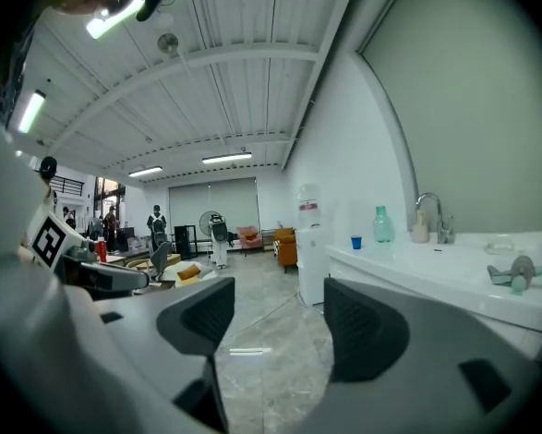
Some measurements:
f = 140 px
camera range to point (218, 176)	4.35m
spatial distance point (218, 176) to point (251, 139)	2.03m
point (322, 283) depth	1.38m
